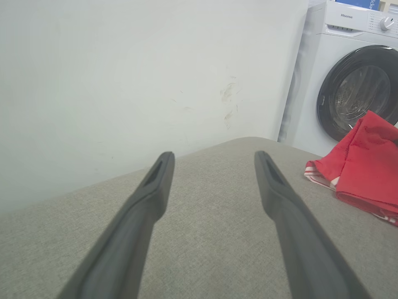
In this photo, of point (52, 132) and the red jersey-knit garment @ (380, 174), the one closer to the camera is the red jersey-knit garment @ (380, 174).
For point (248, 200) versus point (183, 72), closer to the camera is point (248, 200).
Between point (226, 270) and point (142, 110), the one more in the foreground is point (226, 270).
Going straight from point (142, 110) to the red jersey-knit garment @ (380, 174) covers 52.7 cm.
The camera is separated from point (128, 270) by 6.1 cm.
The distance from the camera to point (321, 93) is 84.4 cm.
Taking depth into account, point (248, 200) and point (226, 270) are 12.3 cm apart.
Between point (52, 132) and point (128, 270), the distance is 44.9 cm.
